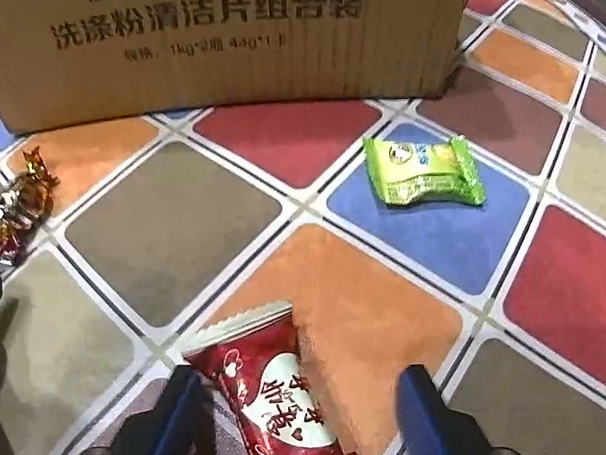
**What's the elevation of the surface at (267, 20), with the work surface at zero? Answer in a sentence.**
It's 4.7 cm up.

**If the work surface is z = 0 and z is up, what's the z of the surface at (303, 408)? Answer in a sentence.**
It's 1.8 cm up.

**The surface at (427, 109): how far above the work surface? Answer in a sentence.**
Its height is 0.0 cm.

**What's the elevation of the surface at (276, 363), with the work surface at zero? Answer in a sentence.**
It's 1.8 cm up.

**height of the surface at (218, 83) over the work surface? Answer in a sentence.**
Its height is 1.6 cm.

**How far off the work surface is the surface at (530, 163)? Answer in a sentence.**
Its height is 0.0 cm.

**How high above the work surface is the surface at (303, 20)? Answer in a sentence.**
Its height is 4.6 cm.

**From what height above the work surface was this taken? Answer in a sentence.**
The camera is at 12.6 cm.

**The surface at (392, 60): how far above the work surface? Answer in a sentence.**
It's 2.4 cm up.

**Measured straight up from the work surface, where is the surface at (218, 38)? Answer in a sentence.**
It's 4.0 cm up.

